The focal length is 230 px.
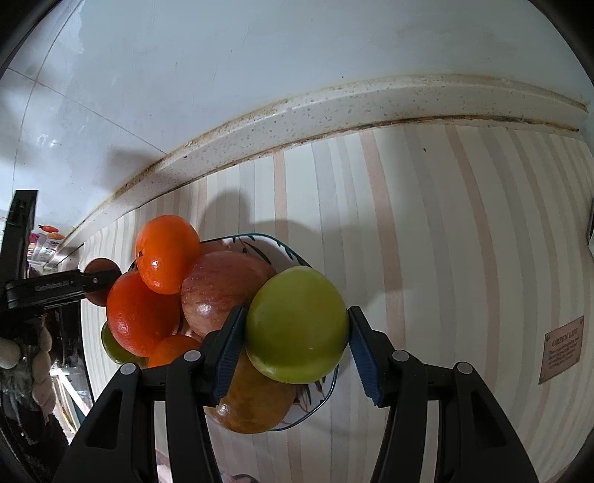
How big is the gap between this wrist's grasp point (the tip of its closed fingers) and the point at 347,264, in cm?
6.3

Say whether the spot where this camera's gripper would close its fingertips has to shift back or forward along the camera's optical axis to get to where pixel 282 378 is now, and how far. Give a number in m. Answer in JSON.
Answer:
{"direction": "back", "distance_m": 0.032}

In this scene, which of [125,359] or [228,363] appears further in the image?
[125,359]

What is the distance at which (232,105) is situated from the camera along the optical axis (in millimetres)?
165

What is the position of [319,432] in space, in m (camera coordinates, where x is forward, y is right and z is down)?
(0.152, 0.021, 0.154)

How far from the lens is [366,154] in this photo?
0.585 feet

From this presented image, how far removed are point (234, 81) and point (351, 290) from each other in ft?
0.613

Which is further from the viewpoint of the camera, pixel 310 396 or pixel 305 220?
pixel 305 220

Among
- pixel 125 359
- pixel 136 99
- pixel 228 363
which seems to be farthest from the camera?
pixel 125 359

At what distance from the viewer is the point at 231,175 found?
0.227 meters

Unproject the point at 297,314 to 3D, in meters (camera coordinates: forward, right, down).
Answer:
(0.096, 0.001, 0.026)

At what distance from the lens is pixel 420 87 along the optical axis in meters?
0.130

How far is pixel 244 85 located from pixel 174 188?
0.574ft

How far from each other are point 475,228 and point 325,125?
155 mm

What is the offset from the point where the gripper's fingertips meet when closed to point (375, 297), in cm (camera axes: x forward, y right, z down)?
(3.0, 5.7, -0.4)

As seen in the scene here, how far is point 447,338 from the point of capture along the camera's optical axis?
13.3 cm

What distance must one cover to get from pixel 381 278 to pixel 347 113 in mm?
141

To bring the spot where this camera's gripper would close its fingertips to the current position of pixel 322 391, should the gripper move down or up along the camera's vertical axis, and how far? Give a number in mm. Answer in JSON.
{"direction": "down", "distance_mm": 58}

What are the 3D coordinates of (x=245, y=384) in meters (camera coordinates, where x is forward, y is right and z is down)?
(0.114, -0.029, 0.075)

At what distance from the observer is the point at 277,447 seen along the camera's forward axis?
0.160 metres

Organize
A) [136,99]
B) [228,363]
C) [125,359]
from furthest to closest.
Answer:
[125,359], [136,99], [228,363]

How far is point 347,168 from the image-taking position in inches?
7.19

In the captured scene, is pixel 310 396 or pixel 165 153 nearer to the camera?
pixel 310 396

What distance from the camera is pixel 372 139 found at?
17.8 centimetres

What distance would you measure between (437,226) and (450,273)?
36mm

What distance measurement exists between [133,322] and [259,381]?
124mm

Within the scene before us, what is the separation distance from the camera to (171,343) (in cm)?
15.0
